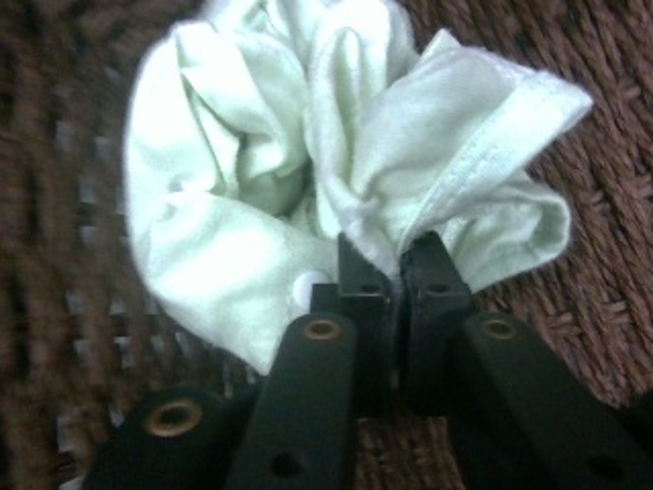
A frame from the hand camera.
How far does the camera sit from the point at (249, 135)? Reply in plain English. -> About 9.6 cm from the camera.
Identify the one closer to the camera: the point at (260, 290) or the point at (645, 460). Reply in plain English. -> I'd say the point at (645, 460).
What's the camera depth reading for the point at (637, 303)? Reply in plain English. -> Close to 10.4 cm.
